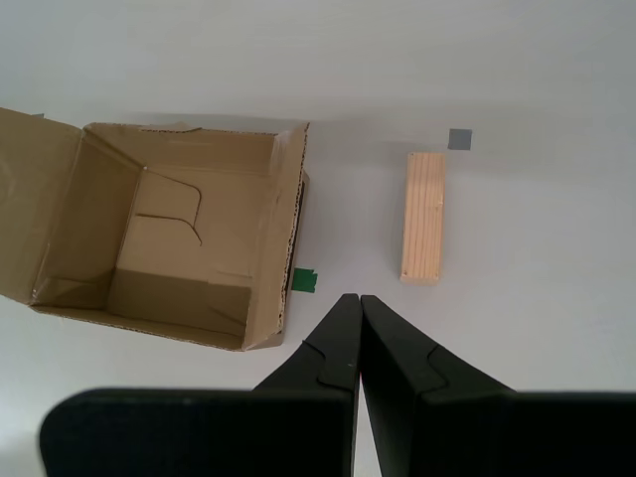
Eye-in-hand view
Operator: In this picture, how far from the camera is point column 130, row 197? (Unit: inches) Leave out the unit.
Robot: 19.4
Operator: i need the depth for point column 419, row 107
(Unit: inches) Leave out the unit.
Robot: 18.1
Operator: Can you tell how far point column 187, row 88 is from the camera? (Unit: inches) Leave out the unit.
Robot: 20.8
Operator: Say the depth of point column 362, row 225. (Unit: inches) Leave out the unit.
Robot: 17.4
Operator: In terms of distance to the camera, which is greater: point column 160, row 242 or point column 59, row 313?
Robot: point column 160, row 242
